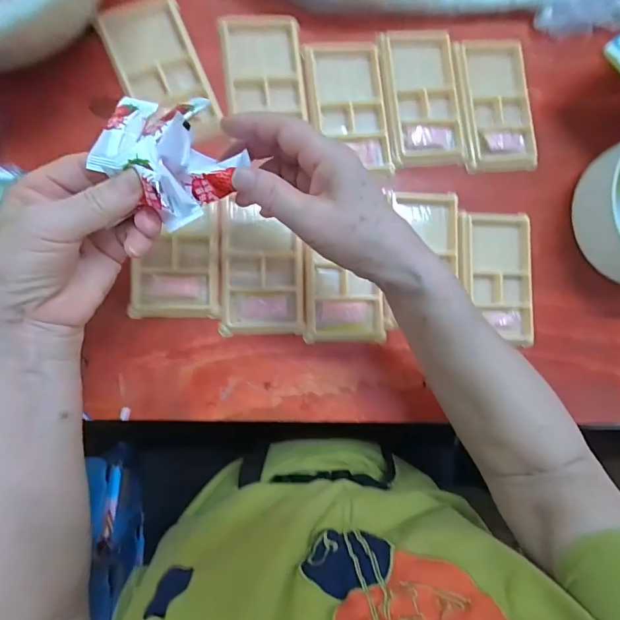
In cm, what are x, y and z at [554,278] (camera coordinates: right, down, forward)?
(25.9, -3.3, 40.4)

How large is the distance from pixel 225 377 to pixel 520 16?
0.509 m

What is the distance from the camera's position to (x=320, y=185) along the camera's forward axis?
236 millimetres

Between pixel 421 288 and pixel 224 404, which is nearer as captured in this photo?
pixel 421 288

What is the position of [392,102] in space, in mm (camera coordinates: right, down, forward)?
(84, -211, 388)

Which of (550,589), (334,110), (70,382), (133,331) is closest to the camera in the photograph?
(550,589)

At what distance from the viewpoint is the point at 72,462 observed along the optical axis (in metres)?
0.257

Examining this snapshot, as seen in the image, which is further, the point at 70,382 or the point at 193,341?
the point at 193,341

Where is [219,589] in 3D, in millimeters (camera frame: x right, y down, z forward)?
(-55, 171, 232)

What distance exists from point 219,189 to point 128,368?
191 mm

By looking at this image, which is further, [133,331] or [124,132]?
[133,331]

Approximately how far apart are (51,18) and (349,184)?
0.280 metres

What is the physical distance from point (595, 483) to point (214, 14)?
0.525m

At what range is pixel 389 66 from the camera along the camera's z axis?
0.388 meters

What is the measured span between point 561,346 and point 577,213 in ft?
0.477

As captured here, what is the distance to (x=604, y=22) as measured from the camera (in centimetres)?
42.6

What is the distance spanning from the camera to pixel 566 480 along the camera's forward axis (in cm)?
26.1

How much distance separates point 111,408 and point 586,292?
496 millimetres

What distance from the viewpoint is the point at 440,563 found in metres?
0.239

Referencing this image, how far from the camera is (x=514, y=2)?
15.86 inches

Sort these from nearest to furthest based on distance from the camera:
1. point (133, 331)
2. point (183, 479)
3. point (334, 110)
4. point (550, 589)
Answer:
point (550, 589) → point (133, 331) → point (334, 110) → point (183, 479)

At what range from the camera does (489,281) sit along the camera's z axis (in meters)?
0.404

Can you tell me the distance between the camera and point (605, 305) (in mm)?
418
